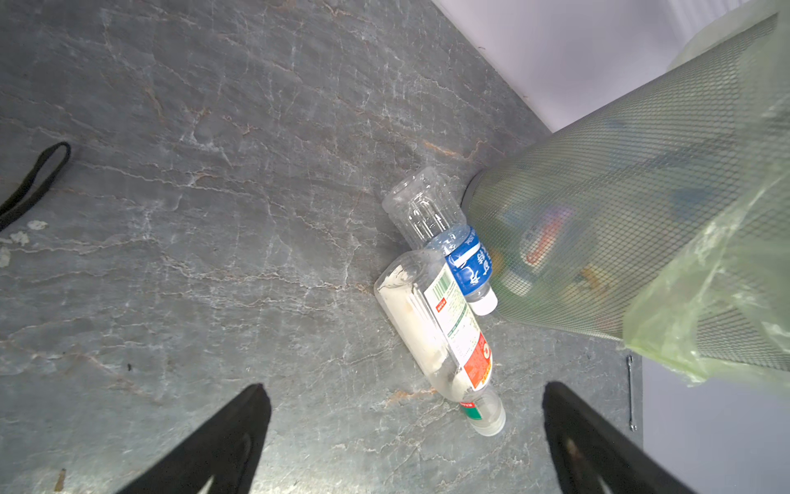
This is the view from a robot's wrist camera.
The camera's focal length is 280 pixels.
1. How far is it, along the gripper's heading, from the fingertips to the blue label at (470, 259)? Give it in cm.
Around 17.2 cm
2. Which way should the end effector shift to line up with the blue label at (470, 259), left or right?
Right
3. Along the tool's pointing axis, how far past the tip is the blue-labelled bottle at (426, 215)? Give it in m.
Around 0.178 m
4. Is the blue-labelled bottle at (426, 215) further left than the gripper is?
No
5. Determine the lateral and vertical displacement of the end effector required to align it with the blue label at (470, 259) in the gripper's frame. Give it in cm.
Right 7.0 cm; down 4.7 cm
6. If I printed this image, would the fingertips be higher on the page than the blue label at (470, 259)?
No
